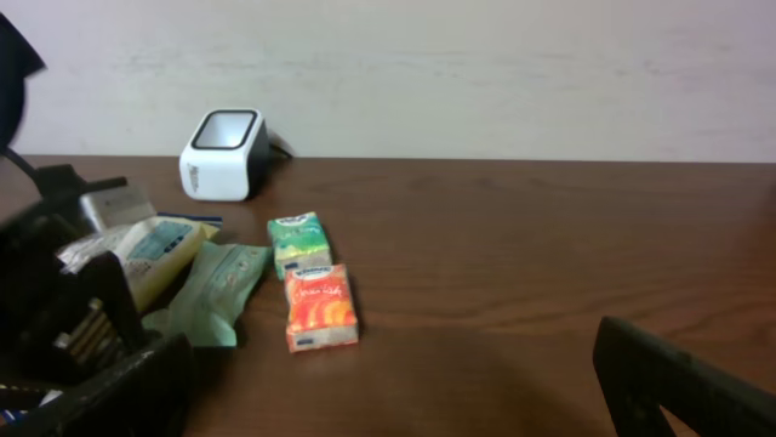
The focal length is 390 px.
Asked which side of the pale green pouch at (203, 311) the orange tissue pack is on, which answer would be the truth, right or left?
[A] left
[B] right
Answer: [B] right
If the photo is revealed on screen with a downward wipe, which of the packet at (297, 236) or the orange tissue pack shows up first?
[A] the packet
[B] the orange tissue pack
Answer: [A] the packet
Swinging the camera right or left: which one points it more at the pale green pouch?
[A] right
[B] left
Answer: [B] left
